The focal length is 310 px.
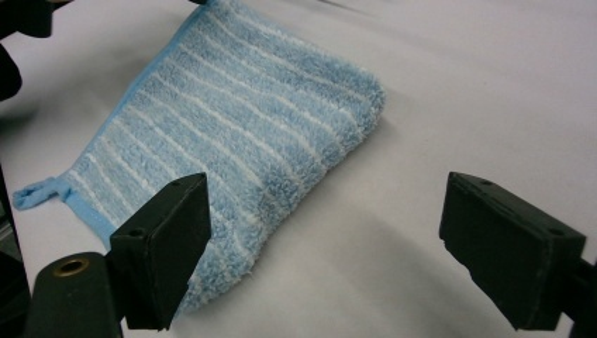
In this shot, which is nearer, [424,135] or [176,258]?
[176,258]

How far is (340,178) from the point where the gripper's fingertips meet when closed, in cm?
5.1

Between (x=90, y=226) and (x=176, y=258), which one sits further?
(x=90, y=226)

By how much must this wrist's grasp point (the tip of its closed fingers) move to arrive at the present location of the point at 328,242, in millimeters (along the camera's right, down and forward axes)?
(6, 26, 31)

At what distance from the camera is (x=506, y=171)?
142 mm

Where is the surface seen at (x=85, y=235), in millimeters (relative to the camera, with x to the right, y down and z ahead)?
(-126, 39, 180)

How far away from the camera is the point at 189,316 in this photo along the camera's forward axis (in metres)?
0.140

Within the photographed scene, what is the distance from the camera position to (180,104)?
21.3cm

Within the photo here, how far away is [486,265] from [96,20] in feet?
1.412

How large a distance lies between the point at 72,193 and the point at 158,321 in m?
0.176

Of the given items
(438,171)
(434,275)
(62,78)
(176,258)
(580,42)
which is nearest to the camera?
(176,258)

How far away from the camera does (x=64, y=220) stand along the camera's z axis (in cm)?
19.1

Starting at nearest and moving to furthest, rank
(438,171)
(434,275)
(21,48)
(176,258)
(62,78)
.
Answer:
1. (176,258)
2. (434,275)
3. (438,171)
4. (62,78)
5. (21,48)

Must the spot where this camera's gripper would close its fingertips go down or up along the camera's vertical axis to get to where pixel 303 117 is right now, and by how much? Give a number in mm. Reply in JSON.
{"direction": "up", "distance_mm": 38}

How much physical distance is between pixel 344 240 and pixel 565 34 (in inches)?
7.01

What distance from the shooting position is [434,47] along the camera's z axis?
0.645ft

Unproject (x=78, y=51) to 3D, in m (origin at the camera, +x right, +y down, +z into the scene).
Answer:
(-0.227, -0.123, 0.313)

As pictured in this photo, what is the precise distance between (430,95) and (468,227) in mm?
114

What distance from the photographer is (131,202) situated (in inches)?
7.17

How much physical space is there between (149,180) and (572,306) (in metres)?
0.193

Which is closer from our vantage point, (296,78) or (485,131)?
(485,131)

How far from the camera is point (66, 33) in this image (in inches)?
13.54

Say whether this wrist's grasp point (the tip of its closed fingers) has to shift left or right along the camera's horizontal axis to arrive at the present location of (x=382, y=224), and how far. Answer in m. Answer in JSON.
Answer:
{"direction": "right", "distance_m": 0.031}

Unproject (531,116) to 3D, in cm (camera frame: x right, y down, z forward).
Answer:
(11.9, -2.7, 15.4)

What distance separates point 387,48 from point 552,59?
3.62 inches

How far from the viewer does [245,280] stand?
0.469ft

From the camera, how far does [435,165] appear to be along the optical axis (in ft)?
0.499
